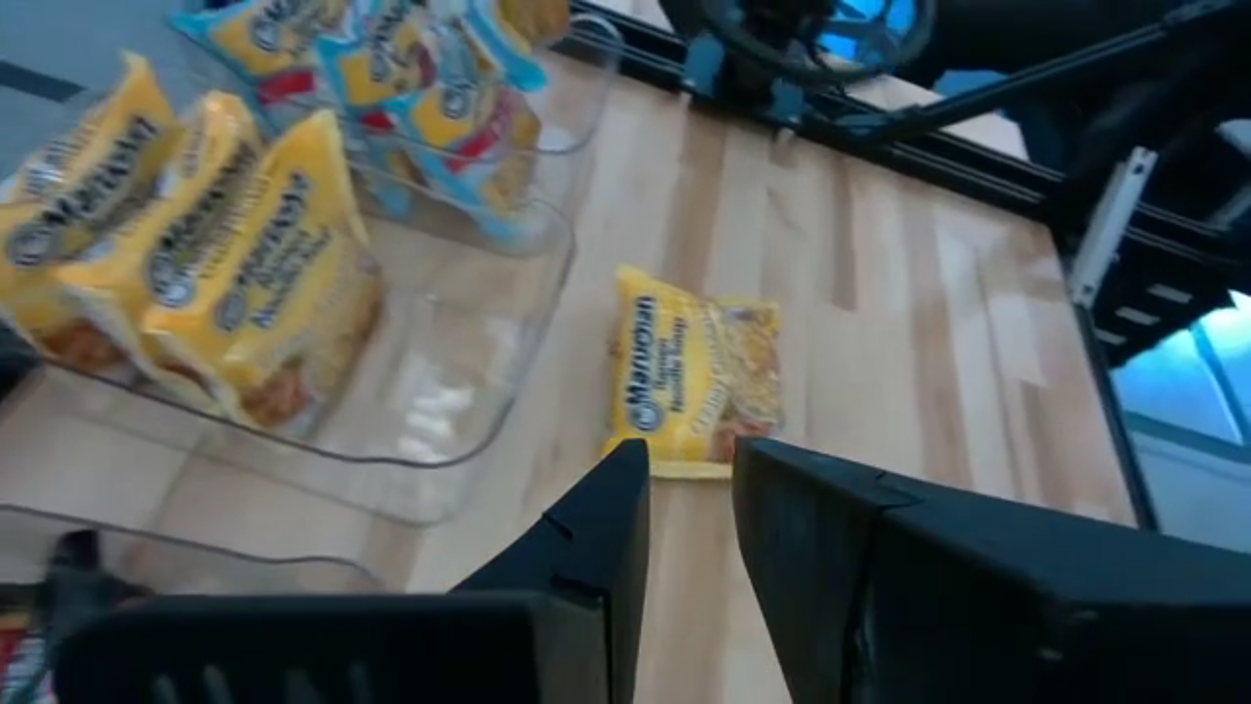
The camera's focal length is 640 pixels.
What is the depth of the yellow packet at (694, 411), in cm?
43.9
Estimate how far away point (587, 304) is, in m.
0.462
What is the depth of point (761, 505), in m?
0.094
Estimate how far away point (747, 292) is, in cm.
51.0
